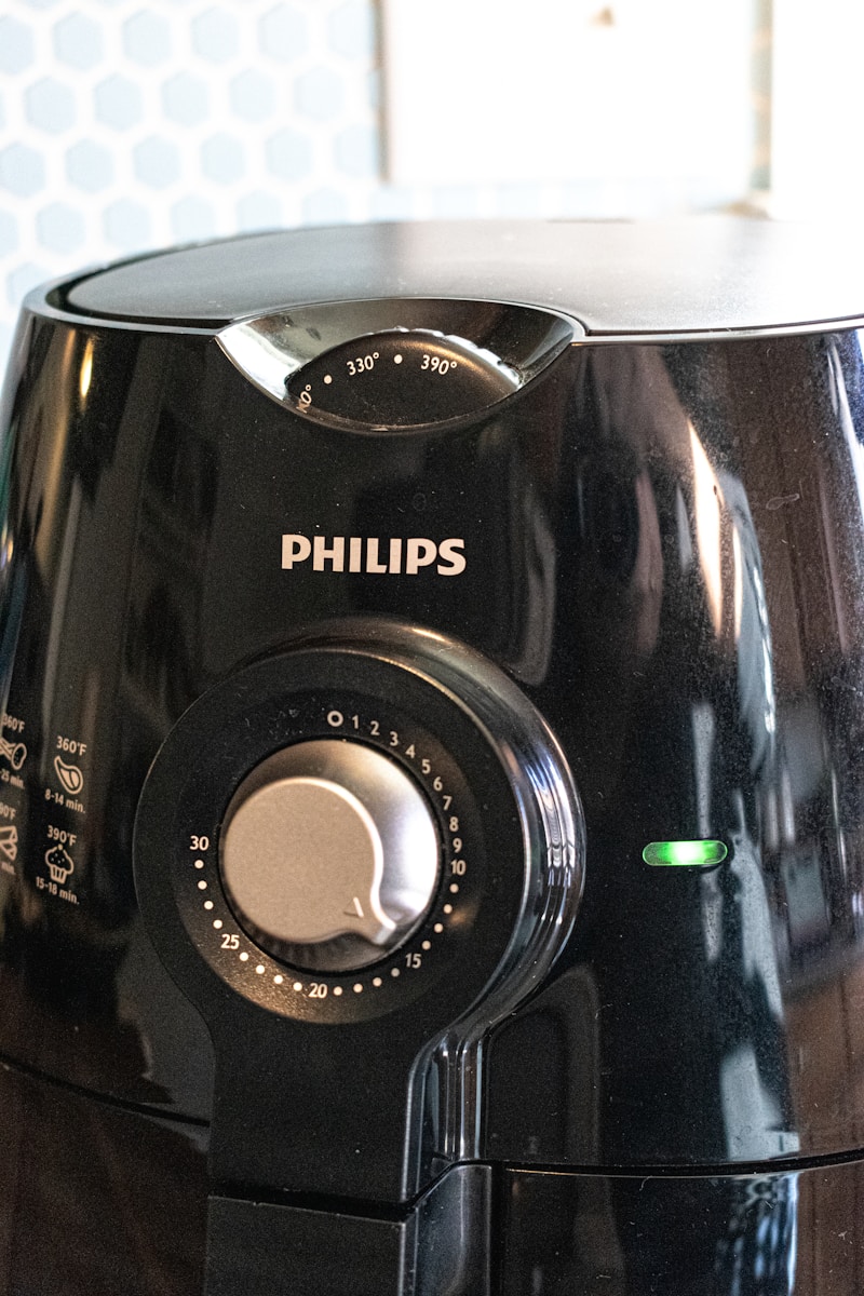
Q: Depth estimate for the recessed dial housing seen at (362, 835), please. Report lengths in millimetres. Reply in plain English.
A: From the viewpoint of this photo, the recessed dial housing seen at (362, 835) is 532 mm away.
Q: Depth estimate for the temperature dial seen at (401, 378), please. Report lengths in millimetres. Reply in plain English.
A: From the viewpoint of this photo, the temperature dial seen at (401, 378) is 571 mm away.
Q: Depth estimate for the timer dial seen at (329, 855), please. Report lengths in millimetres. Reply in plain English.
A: From the viewpoint of this photo, the timer dial seen at (329, 855) is 533 mm away.
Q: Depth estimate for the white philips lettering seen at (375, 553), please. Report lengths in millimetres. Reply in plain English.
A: From the viewpoint of this photo, the white philips lettering seen at (375, 553) is 568 mm away.
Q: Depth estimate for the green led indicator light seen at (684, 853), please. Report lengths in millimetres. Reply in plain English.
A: From the viewpoint of this photo, the green led indicator light seen at (684, 853) is 563 mm away.
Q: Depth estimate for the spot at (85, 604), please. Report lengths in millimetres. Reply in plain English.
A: From the viewpoint of this photo, the spot at (85, 604) is 601 mm away.
